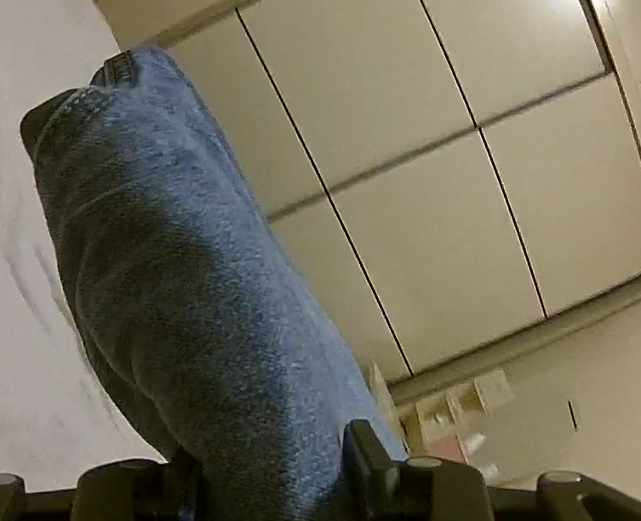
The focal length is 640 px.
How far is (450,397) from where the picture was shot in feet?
8.42

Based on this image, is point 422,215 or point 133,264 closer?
point 133,264

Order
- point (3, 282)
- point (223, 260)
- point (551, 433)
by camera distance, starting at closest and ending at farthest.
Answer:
point (223, 260) → point (3, 282) → point (551, 433)

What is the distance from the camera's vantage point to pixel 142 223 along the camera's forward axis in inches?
5.23

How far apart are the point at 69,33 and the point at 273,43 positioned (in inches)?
50.33

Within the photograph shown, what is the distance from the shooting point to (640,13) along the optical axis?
87.92 inches

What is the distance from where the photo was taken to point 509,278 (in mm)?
2636

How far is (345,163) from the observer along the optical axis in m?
2.46

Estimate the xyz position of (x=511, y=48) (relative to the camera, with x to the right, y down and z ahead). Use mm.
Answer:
(743, -829, 2320)

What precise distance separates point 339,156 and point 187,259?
2351 millimetres

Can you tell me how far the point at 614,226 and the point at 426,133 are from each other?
92.6 cm

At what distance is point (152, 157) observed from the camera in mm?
142

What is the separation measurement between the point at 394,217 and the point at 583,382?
1.01 m

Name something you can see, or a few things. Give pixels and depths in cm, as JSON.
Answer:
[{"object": "jeans", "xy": [195, 285], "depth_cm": 12.8}]

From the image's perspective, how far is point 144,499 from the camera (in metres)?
0.10

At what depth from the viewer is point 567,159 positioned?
2.46 metres

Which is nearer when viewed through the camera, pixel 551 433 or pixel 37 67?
pixel 37 67

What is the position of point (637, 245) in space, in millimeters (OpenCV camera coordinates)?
(1400, -80, 2586)
